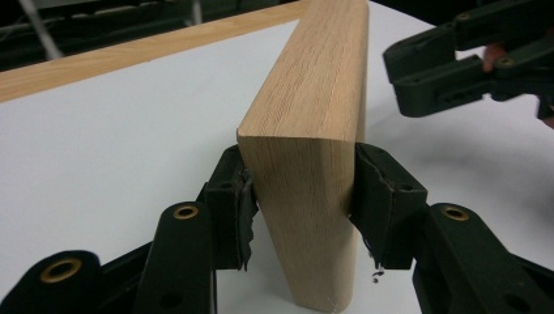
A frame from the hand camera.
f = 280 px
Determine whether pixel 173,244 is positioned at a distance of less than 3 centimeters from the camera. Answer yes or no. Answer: No.
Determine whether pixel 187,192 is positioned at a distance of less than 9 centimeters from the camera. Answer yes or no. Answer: No.
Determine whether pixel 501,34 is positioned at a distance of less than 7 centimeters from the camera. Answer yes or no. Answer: No.
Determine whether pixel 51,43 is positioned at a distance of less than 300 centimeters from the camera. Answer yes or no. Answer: Yes.
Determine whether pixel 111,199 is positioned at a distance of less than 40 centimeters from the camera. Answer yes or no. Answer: Yes.
